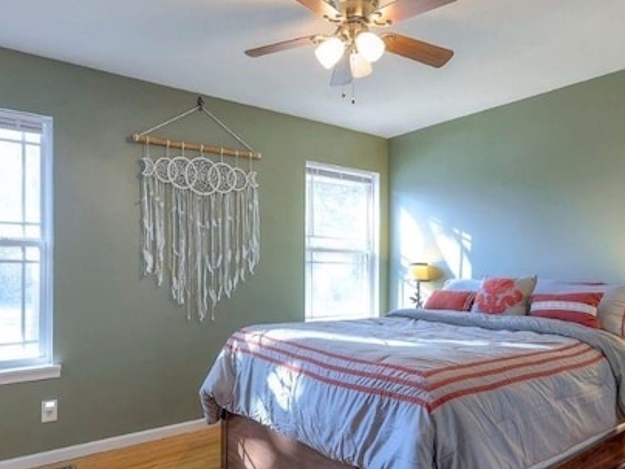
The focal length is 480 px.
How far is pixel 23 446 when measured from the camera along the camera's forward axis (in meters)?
2.69

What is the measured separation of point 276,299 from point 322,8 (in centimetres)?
232

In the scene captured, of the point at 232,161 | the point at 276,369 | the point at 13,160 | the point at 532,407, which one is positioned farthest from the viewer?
the point at 232,161

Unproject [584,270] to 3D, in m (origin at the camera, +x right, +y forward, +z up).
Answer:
(1.73, 3.03, -0.23)

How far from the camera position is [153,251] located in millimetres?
3235

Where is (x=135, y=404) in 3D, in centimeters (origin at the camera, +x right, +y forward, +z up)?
(-117, 309, -113)

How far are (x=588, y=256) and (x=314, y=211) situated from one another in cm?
209

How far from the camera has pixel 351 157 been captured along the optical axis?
172 inches

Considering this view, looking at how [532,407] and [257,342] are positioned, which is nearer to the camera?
[532,407]

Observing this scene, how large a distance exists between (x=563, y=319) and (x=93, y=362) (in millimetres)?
2806

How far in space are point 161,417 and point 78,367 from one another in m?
0.66

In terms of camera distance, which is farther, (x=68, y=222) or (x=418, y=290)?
(x=418, y=290)

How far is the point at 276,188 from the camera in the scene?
12.6ft

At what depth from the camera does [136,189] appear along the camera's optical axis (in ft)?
10.5

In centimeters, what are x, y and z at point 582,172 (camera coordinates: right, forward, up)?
(168, 300, 38)

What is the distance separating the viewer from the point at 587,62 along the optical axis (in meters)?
2.83

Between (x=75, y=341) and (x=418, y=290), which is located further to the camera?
(x=418, y=290)

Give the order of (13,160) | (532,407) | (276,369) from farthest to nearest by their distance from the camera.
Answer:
1. (13,160)
2. (276,369)
3. (532,407)

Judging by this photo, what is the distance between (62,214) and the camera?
2915 millimetres

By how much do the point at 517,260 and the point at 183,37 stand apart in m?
2.66

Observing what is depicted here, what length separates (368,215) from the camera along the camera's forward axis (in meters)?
4.54

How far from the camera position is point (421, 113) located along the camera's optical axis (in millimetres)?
3915

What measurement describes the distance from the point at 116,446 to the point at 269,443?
51.5 inches
